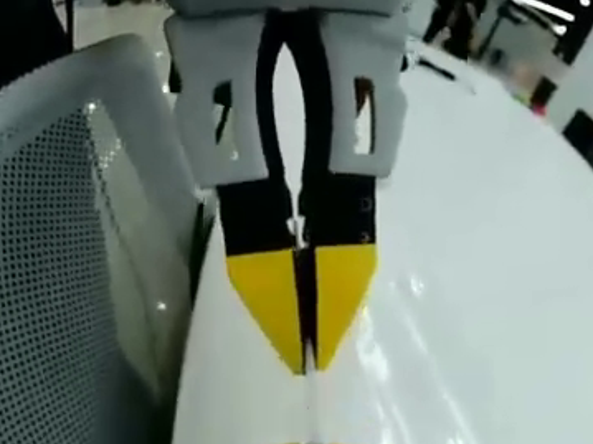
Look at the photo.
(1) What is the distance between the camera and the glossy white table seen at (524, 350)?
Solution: about 267mm
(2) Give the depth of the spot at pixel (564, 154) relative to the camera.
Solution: about 907mm
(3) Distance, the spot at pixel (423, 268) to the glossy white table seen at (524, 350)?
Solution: about 133mm
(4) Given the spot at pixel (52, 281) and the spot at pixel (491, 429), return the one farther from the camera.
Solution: the spot at pixel (491, 429)
